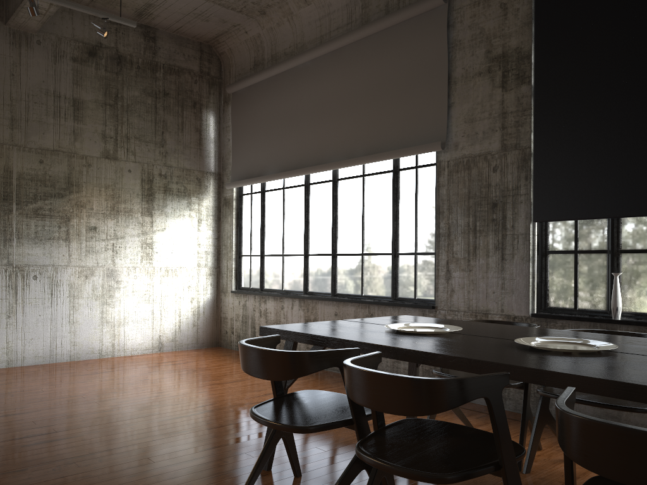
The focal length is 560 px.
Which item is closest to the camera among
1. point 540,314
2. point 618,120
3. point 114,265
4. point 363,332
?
point 363,332

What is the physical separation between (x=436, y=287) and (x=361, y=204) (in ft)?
5.55

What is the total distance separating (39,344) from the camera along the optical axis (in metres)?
7.91

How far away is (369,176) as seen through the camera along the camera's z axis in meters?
7.28

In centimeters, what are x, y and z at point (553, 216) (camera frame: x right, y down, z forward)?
(219, -42, 533)

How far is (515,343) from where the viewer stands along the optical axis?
3235 mm

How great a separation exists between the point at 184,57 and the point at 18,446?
6.99 m

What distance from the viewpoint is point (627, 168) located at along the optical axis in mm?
4847

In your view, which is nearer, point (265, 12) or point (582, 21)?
point (582, 21)

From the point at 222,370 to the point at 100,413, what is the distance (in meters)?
2.40

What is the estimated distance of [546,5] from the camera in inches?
213

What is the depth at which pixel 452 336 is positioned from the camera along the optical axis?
3558 millimetres

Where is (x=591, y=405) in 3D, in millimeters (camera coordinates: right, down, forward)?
(1677, 904, 3501)

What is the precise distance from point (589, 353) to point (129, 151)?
7.67 meters

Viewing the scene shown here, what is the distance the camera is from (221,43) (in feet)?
31.3

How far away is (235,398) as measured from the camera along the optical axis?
604cm

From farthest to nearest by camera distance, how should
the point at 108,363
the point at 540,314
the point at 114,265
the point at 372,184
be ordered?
1. the point at 114,265
2. the point at 108,363
3. the point at 372,184
4. the point at 540,314

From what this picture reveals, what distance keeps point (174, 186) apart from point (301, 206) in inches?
93.5

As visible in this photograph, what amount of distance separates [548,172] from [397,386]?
3826 mm

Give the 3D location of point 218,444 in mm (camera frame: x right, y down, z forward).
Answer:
(-842, 1471, 4483)

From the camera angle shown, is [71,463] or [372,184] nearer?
[71,463]

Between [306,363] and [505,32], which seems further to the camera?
[505,32]

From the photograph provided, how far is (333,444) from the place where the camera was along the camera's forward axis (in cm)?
450
